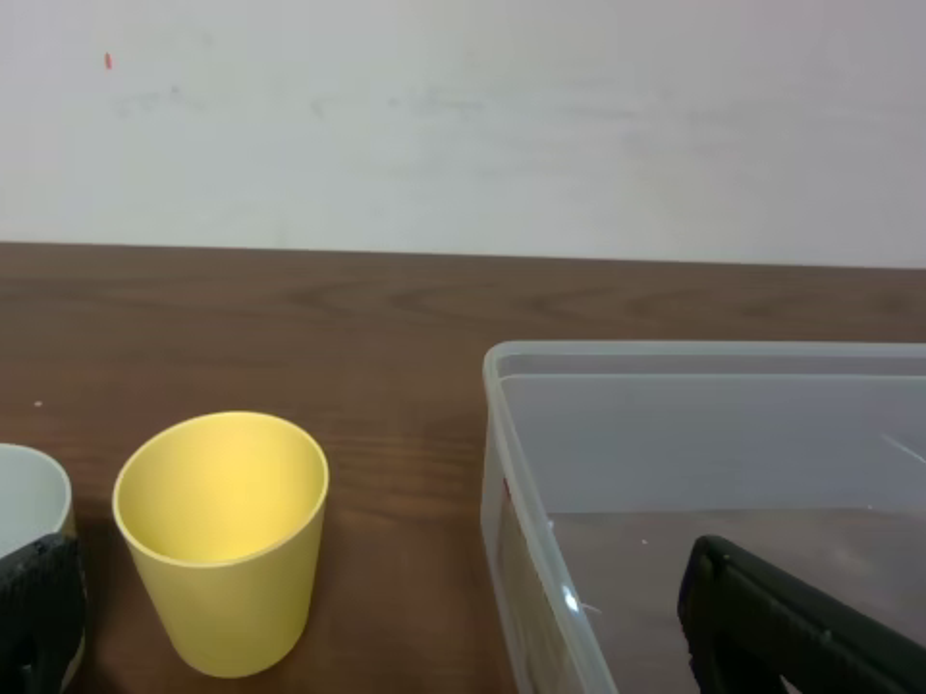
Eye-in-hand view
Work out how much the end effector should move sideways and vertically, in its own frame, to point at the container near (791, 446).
It's 213 mm right and 113 mm down.
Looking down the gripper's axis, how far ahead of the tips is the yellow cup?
Still 136 mm.
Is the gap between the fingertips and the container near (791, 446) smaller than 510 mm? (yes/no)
Yes
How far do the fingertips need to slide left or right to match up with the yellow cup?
Around 62 mm left.
